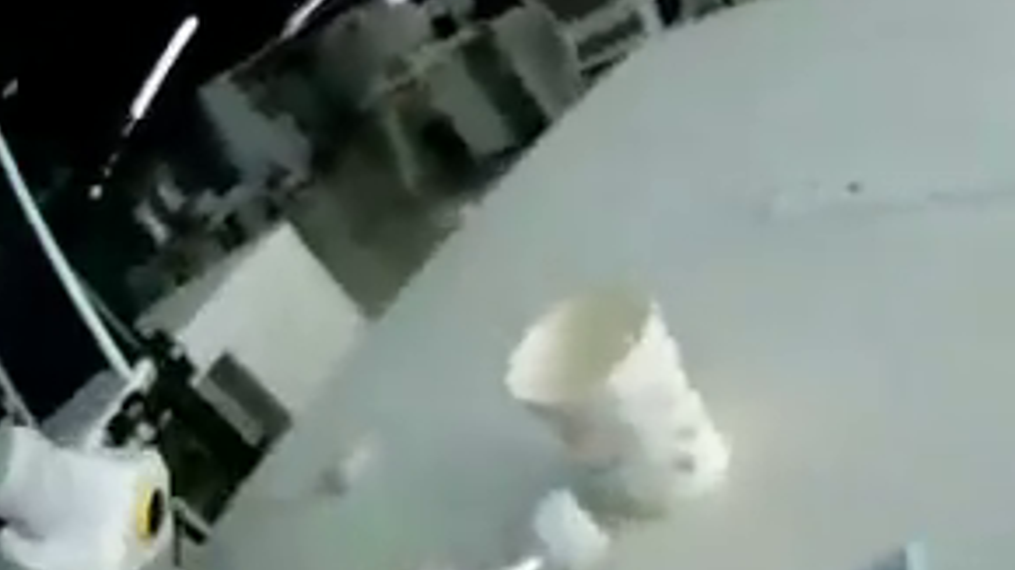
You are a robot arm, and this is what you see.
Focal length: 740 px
How long do you think the cup seen at (666, 463) is, in centimeters?
I'd put the cup seen at (666, 463) at 10.1 cm.
How wide is the cup seen at (666, 463), for grasping purposes, in centimeters?
5.6 cm
What's the camera depth reading for the cup seen at (666, 463), in centimeters?
Estimated at 29.7 cm.
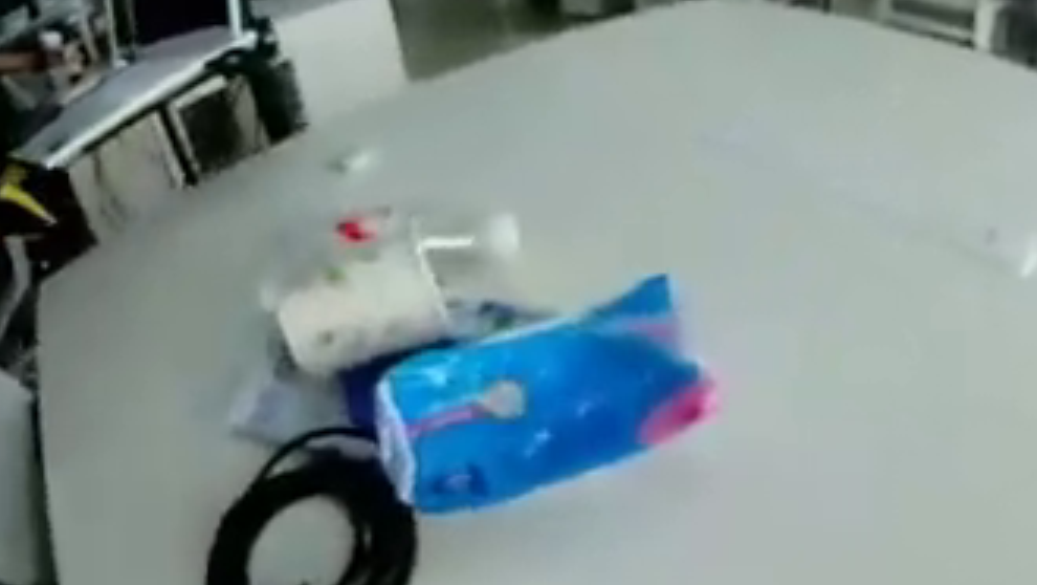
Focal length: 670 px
How long do you think the blue pouch seen at (498, 419) is, in centimeters?
I'd put the blue pouch seen at (498, 419) at 13.1 cm.
What's the camera depth reading for the blue pouch seen at (498, 419), in centimeters?
Estimated at 28.2 cm.
